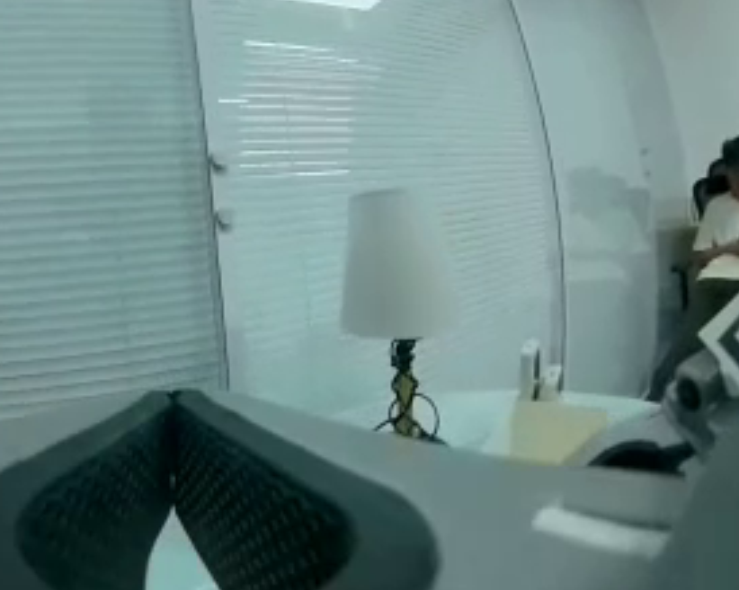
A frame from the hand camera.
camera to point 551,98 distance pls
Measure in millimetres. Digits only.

1332

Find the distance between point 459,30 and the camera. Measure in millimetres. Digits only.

1015

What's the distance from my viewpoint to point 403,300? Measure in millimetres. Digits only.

495

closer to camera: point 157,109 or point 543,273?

point 157,109

